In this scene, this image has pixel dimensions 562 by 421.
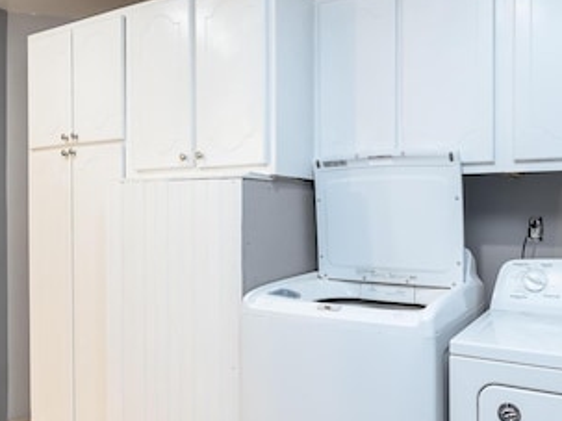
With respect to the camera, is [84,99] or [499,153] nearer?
[499,153]

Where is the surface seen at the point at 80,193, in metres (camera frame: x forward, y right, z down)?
(2.55, -0.90, -0.06)

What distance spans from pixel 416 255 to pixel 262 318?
2.09ft

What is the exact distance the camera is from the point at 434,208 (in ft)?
6.44

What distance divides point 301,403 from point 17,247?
7.46 feet

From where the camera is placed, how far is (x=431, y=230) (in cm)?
197

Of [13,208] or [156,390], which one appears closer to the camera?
[156,390]

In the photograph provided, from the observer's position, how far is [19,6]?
3257 millimetres

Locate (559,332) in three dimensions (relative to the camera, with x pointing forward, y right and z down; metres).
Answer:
(1.47, 0.78, 0.34)

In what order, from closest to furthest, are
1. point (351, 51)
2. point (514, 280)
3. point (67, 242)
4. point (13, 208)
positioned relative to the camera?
1. point (514, 280)
2. point (351, 51)
3. point (67, 242)
4. point (13, 208)

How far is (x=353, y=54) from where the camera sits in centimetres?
218

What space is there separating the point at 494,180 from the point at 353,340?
3.38 ft

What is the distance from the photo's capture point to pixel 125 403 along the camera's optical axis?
2.13 m

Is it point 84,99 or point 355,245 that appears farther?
point 84,99

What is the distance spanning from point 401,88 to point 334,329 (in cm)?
97

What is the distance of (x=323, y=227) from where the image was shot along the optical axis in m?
2.20

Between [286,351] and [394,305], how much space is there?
0.55m

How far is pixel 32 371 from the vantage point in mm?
2668

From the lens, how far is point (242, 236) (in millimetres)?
1865

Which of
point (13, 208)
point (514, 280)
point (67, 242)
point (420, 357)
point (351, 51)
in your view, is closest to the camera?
point (420, 357)

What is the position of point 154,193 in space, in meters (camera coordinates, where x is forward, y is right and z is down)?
(2.08, -0.46, -0.05)

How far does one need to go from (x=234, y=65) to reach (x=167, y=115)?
37 cm

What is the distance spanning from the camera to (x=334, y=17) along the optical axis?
2.24 metres
